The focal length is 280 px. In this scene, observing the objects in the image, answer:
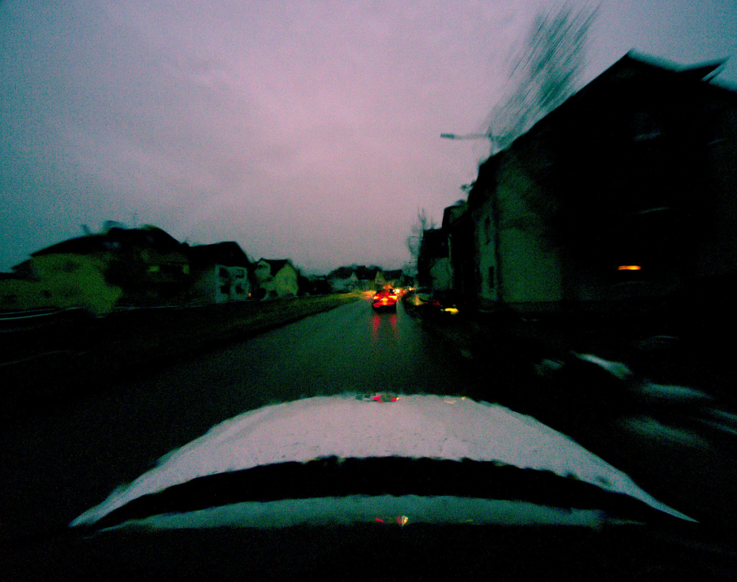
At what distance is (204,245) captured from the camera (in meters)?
46.3

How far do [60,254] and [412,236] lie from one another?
38.3 metres

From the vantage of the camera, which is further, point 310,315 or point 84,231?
point 84,231

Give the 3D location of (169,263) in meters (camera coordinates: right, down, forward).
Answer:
(-25.33, -3.19, 34.15)

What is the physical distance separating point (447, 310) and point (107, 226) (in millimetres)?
41065

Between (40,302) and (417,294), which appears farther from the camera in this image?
(40,302)

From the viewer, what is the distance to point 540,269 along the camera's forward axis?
12.4 metres

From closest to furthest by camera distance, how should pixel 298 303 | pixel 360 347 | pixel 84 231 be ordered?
pixel 360 347 → pixel 298 303 → pixel 84 231

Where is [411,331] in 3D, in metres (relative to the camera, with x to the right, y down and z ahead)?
(1.38, 1.53, 10.12)

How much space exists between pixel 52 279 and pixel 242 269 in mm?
21471

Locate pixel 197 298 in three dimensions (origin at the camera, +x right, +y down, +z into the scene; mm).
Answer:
(-23137, 1197, 36245)

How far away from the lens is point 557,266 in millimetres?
12284

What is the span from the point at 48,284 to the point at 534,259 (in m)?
46.6

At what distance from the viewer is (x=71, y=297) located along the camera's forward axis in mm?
29573

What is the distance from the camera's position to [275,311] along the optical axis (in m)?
14.3

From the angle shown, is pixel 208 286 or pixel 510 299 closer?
pixel 510 299

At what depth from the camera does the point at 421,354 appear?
21.5 feet

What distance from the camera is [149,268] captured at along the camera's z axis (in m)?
31.7

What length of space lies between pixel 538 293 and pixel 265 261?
182ft

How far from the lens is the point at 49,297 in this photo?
99.1ft

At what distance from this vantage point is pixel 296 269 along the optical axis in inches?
2609

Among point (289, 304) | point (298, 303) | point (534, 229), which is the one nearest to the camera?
point (534, 229)

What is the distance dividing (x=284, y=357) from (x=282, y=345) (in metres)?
1.38
